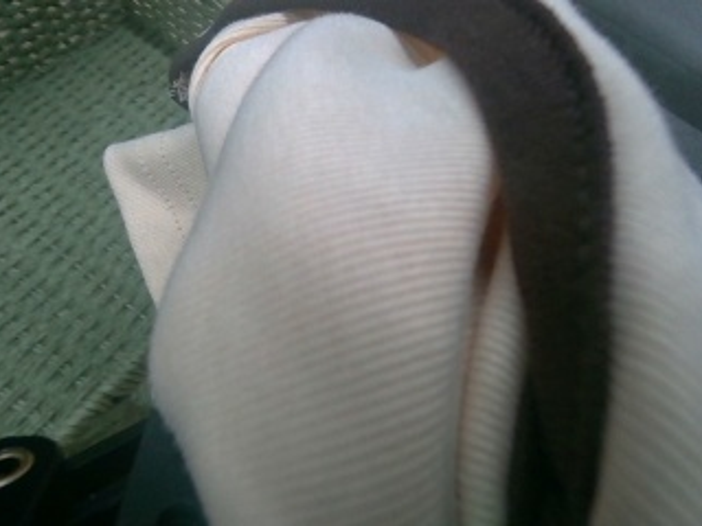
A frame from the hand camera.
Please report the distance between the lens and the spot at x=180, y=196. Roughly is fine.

112 millimeters

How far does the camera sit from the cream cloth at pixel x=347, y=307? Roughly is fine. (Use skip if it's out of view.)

53 millimeters

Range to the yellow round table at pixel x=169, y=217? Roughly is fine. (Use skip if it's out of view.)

skip

